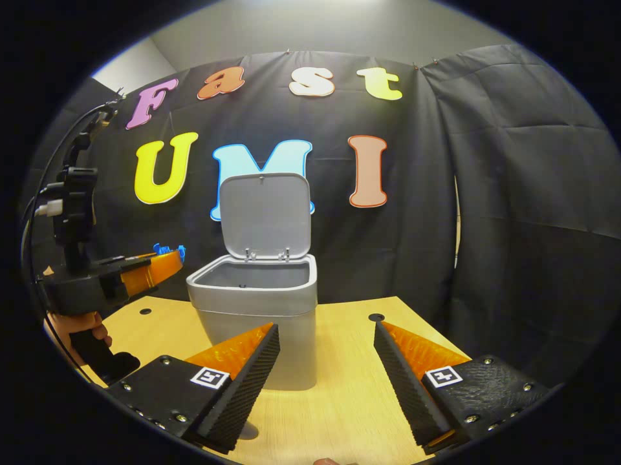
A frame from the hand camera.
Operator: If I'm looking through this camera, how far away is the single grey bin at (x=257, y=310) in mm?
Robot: 250 millimetres
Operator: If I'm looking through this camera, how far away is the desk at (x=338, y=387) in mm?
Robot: 293 millimetres
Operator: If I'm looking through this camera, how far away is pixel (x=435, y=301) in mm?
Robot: 707 millimetres
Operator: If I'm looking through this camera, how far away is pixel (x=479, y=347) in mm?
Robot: 450 millimetres
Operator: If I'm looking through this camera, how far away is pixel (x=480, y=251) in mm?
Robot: 520 millimetres
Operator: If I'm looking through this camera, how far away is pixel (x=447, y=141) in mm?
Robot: 602 millimetres
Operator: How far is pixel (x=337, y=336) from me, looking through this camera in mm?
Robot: 500 millimetres
